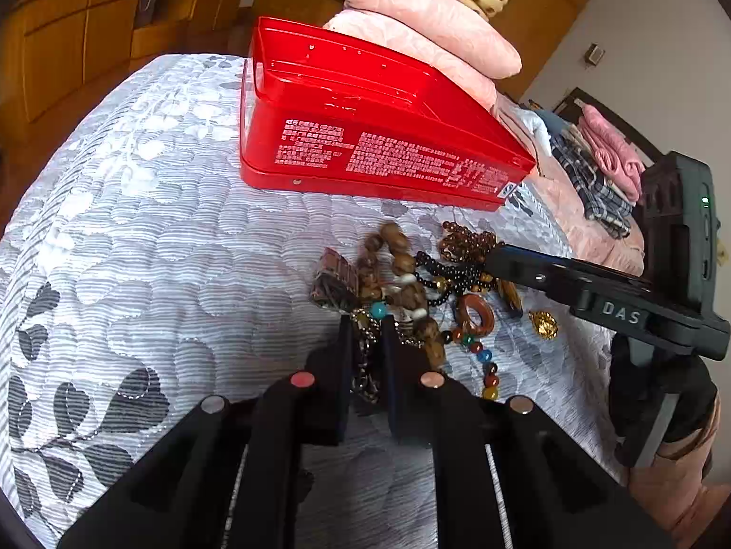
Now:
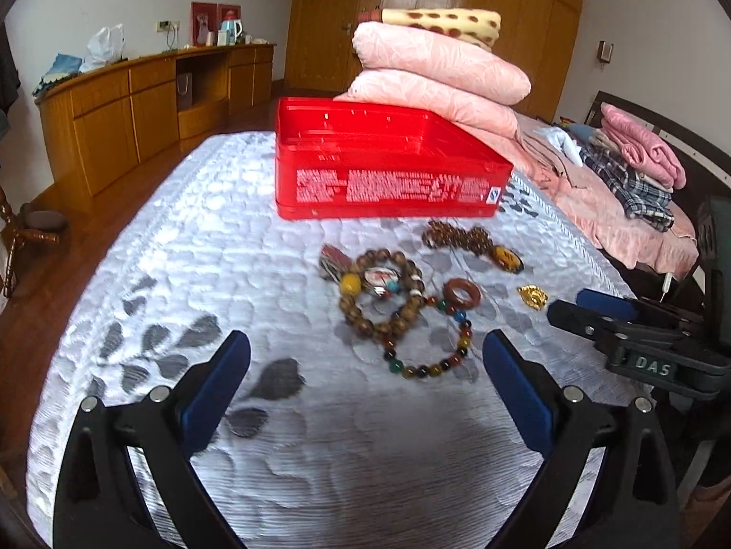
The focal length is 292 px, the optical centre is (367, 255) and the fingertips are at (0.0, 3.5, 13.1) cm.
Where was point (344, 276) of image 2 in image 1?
[356, 305]
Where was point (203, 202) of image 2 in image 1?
[134, 147]
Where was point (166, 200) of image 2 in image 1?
[86, 143]
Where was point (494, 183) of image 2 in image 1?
[514, 177]
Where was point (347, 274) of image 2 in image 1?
[363, 302]
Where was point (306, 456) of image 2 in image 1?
out of view
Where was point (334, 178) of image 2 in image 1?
[337, 138]
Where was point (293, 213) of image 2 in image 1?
[265, 178]
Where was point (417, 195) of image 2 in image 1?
[433, 176]
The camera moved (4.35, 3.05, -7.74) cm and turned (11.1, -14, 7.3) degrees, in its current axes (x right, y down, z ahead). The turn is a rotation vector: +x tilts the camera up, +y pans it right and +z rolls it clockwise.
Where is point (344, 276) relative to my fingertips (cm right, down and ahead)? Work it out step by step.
Same point in image 1: (356, 305)
Lens distortion: small
With the camera's turn undone = (356, 305) rotated by (-11.1, 14, -7.3) degrees = (441, 364)
Disparity in x = 441 - 344 = 97 px
Pixels from centre = 441 - 367 = 74 px
Depth = (focal length * move right - pixels from centre * move ahead) / disparity = (292 * 4.35 - 74 * (-7.74)) / 97 = (1270.2 - (-572.76)) / 97 = 1842.96 / 97 = 19.0 cm
Right of the camera = (x - centre x) * depth / focal length = (344 - 367) * 19.0 / 292 = -1.5 cm
Down from the camera = (y - centre y) * depth / focal length = (276 - 255) * 19.0 / 292 = 1.4 cm
Offset = (right, down, depth) - fingertips = (-1.5, 1.4, 19.0) - (0.0, 3.5, 13.1) = (-1.5, -2.1, 5.9) cm
Between the fingers? no
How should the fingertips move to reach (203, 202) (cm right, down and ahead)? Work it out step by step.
Same point in image 1: (134, 147)
Lens distortion: too large to triangulate
Estimated depth ≈ 25.6 cm
Right of the camera ≈ -16.4 cm
Down from the camera ≈ -5.3 cm
Offset = (right, down, depth) - fingertips = (-16.4, -5.3, 25.6) - (0.0, 3.5, 13.1) = (-16.4, -8.8, 12.5) cm
Between the fingers? no
